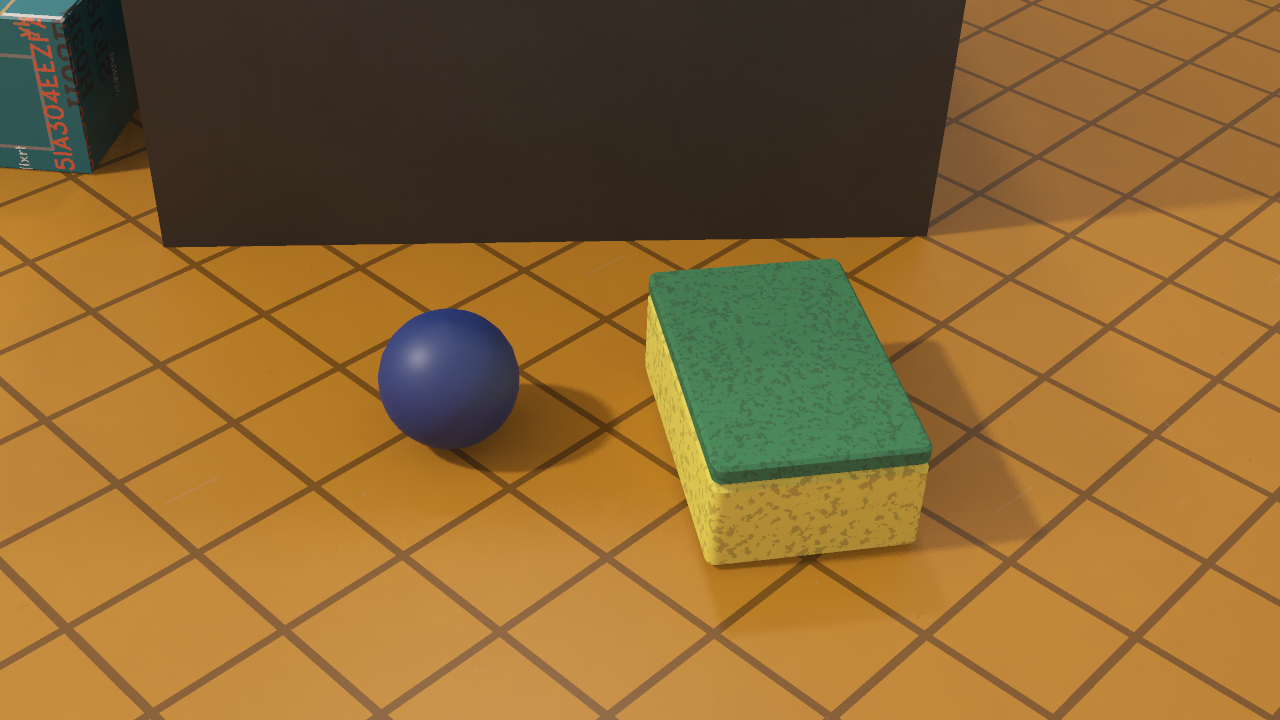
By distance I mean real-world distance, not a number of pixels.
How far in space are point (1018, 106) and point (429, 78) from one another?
0.827 ft

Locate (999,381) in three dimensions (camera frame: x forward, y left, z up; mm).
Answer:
(500, -111, -7)

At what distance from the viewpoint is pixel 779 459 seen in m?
0.41

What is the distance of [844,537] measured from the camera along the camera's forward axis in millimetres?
432

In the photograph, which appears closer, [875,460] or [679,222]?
[875,460]

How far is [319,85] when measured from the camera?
0.51m

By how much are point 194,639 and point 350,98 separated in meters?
0.19

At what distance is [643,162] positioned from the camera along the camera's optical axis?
0.54 meters

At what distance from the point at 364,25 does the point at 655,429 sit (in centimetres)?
15.4

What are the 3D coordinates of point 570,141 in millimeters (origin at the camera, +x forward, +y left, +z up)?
(531, 23, 71)

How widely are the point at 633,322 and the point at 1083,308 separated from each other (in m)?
0.15

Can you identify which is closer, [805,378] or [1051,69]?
[805,378]

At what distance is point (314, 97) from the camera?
51.4cm

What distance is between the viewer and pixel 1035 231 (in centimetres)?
56.9

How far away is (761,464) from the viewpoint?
411 mm

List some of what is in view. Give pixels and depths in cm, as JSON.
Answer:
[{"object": "sponge", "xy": [783, 412], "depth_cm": 42.8}]

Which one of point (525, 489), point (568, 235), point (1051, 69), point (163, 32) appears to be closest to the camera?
point (525, 489)

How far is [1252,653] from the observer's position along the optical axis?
413mm
